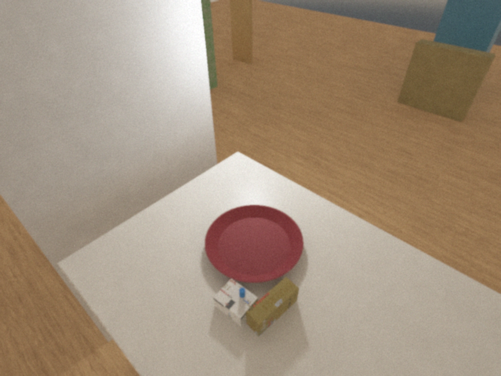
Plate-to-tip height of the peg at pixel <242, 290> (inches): 0.7
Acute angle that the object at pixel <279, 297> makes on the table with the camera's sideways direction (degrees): 42
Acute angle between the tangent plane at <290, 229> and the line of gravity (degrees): 55
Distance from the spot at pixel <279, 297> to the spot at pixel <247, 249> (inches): 6.6
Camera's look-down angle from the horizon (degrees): 42
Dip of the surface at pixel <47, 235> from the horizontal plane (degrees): 90
